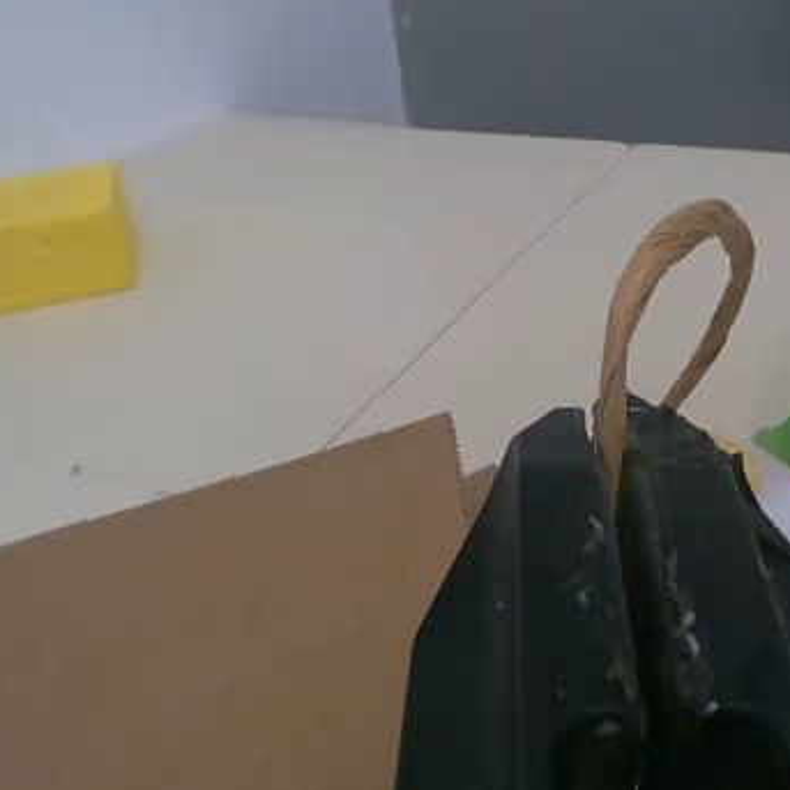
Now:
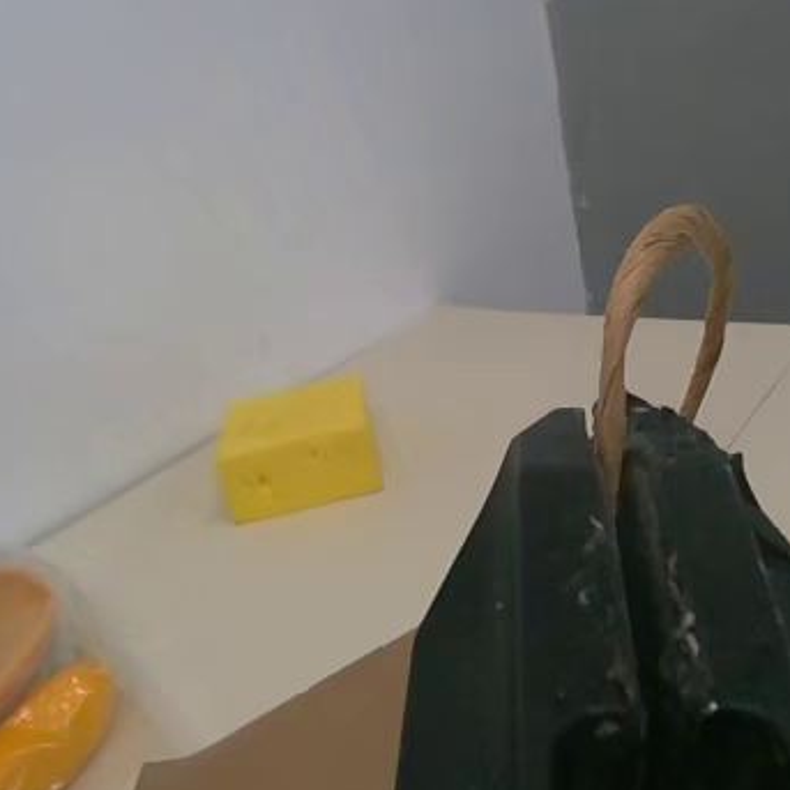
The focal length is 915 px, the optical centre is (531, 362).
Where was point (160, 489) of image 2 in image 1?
out of view
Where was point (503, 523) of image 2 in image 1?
on the gripper
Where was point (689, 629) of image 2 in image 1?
on the gripper
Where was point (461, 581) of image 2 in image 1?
on the gripper
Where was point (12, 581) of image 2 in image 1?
out of view
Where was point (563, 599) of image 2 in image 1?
on the gripper
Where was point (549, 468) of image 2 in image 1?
on the gripper
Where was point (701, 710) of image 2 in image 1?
on the gripper
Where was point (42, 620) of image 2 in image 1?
out of view
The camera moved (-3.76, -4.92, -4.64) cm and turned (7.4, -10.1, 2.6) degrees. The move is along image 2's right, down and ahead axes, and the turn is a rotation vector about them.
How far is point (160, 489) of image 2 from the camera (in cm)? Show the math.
Match in image 1: out of view, so can't triangulate
Depth by eye ≈ 67.0 cm
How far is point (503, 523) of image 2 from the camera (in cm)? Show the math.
Match in image 1: it moves with the camera, so can't triangulate
Depth by eye ≈ 7.3 cm
